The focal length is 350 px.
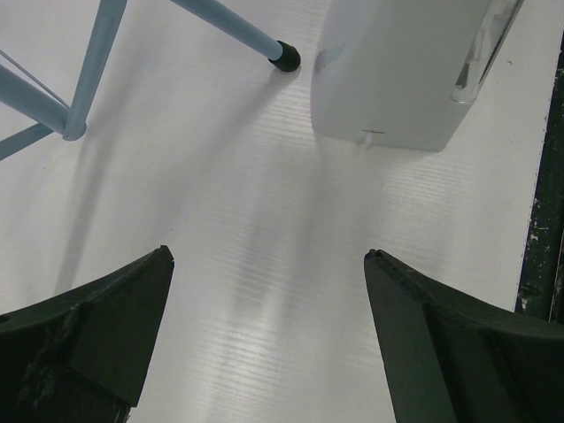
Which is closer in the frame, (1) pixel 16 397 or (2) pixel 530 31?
(1) pixel 16 397

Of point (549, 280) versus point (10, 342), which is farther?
point (549, 280)

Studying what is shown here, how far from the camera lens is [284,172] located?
0.28m

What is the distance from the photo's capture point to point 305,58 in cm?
29.0

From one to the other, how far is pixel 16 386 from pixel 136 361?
54 millimetres

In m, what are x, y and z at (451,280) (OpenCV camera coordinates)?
(0.127, 0.051, 0.255)

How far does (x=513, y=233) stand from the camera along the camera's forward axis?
25.7 centimetres

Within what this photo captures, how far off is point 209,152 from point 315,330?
6.39 inches

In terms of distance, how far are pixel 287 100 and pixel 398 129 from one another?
3.66 inches

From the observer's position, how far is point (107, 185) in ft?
0.93

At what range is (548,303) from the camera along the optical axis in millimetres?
253

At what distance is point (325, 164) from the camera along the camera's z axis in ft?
0.90

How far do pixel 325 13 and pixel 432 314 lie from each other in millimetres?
287

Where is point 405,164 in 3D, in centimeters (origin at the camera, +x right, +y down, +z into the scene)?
(9.7, -3.7, 27.1)

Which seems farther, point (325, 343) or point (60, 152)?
point (60, 152)

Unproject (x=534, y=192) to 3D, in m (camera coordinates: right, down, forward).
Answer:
(0.193, -0.015, 0.262)

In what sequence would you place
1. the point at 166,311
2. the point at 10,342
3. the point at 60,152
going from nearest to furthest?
the point at 10,342 → the point at 166,311 → the point at 60,152

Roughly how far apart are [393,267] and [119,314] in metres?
0.09

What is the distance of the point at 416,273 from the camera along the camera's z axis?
0.11 metres

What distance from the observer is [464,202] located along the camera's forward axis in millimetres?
264

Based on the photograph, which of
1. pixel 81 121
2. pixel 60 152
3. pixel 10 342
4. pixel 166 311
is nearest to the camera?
pixel 10 342

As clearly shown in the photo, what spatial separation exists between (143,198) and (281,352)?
0.16m

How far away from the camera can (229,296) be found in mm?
263
